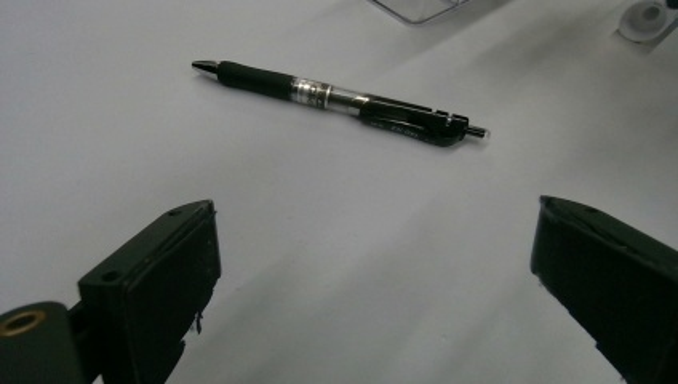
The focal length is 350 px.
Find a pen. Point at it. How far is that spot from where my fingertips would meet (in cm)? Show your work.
Where the fingertips would meet: at (369, 215), depth ≈ 11.4 cm
Pen: at (437, 127), depth ≈ 16.0 cm
Ahead = object depth − fingertip depth = 16.0 − 11.4 = 4.6 cm
Right of the fingertips ≈ 3.5 cm
Down from the fingertips ≈ -3.7 cm
Distance = √(ahead² + right² + down²) = √(4.6² + 3.5² + (-3.7)²) = 6.9 cm
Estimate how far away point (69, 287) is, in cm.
11.9
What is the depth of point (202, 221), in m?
0.079
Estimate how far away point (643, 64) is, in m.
0.211
